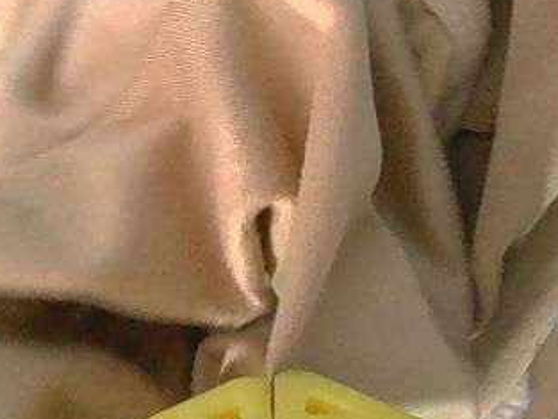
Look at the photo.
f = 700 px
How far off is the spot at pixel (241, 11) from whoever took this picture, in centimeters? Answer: Roughly 10.2cm.
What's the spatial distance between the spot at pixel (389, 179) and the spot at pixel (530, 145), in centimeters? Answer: Roughly 2.6cm.
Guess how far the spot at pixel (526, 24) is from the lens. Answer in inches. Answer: Roughly 5.0in.
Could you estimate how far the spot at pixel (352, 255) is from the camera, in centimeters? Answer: Roughly 11.3cm.
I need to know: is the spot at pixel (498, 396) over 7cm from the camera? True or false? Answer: True.
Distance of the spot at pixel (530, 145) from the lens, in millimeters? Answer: Roughly 128mm.
